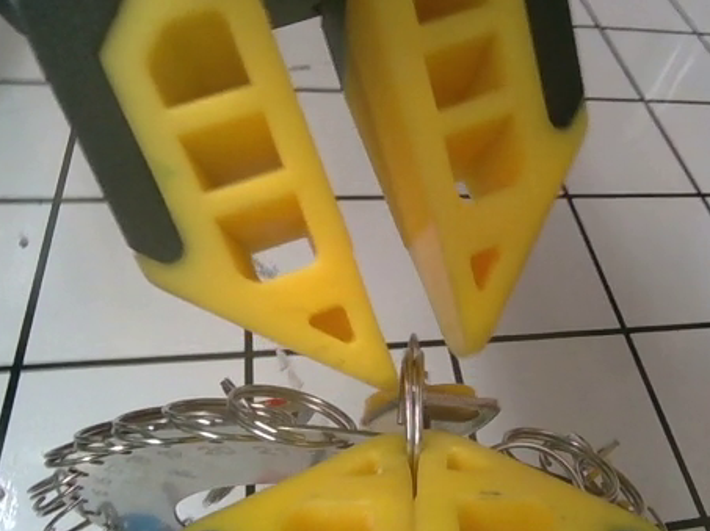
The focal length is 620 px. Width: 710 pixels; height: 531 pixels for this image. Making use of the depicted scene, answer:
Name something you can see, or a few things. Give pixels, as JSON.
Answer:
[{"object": "flat grey keyring", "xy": [160, 498]}]

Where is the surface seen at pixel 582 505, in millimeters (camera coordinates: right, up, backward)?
(25, -27, -68)

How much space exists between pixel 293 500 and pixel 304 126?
45 millimetres

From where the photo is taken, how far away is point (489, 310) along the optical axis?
8.9cm

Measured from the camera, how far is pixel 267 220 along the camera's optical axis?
8.7 cm

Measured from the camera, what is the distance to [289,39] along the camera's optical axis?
17.87 inches

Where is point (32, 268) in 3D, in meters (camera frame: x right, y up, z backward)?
(-0.158, -0.001, -0.316)

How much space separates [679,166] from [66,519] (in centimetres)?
41.4

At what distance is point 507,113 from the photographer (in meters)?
0.083

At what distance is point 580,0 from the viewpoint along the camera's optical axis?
543 millimetres

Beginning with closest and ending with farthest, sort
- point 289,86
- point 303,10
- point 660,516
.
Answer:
point 289,86
point 303,10
point 660,516

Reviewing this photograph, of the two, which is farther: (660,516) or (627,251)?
(627,251)

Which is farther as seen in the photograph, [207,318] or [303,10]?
[207,318]

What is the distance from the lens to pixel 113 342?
0.296 m

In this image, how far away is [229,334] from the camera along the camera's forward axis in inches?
12.00

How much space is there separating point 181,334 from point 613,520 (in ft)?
0.860

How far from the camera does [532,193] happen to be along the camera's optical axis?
0.086 meters

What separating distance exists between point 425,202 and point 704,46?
562 mm
